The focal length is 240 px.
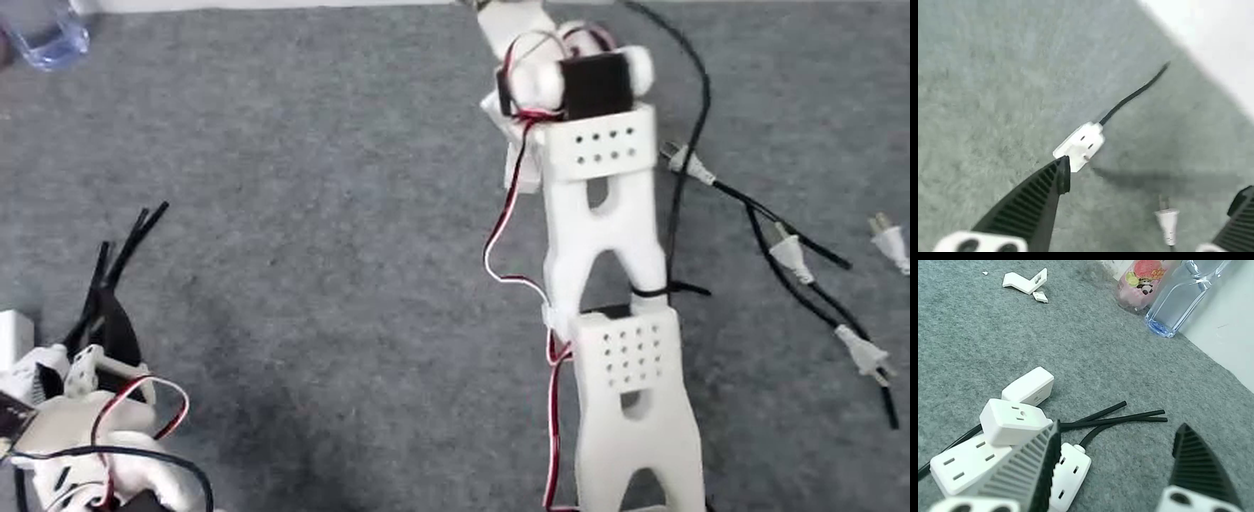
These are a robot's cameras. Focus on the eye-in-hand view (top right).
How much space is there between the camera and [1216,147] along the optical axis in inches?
11.97

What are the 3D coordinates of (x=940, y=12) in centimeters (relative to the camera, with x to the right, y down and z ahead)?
(-14.5, -11.1, 22.9)

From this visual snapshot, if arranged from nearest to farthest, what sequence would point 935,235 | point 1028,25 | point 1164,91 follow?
point 935,235, point 1028,25, point 1164,91

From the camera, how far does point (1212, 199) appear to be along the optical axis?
0.296 meters

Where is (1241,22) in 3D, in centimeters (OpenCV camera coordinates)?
(16.3, -11.1, 25.5)

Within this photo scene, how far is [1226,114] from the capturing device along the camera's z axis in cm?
31.1

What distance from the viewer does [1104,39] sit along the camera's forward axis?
0.272m

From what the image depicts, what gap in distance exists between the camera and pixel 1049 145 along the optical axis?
246 millimetres

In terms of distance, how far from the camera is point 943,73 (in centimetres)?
22.6

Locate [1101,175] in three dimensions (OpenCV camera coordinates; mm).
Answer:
(12, 53, 259)

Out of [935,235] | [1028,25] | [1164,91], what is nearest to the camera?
[935,235]

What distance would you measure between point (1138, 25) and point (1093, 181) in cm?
19.1

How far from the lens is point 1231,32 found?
266 mm

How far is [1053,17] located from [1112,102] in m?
0.112

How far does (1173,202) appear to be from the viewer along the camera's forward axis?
28.1 cm

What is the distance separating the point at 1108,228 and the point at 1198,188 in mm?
124

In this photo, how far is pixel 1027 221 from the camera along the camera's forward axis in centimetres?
8.6

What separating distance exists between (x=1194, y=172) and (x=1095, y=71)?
6.79 inches

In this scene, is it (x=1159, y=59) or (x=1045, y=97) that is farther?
(x=1159, y=59)

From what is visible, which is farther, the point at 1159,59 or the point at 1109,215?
the point at 1159,59

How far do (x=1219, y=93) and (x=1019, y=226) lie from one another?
0.308 metres

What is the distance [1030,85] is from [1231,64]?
0.244 meters

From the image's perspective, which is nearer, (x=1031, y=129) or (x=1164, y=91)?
(x=1031, y=129)
